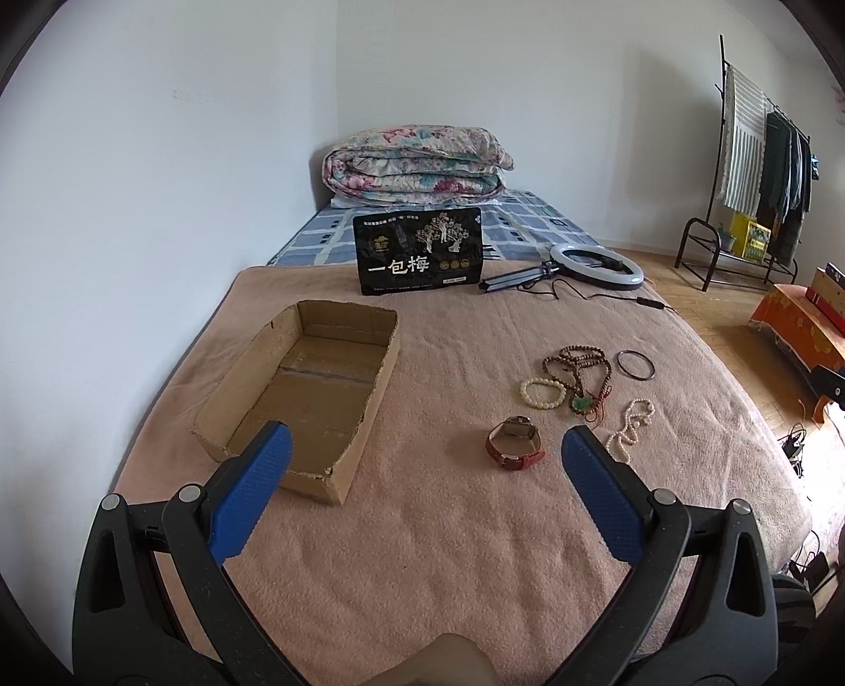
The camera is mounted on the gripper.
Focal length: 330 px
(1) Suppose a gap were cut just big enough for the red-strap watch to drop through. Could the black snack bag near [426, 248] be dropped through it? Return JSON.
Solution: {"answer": "no"}
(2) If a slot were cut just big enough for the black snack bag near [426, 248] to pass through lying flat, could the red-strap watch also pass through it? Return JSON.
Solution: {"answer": "yes"}
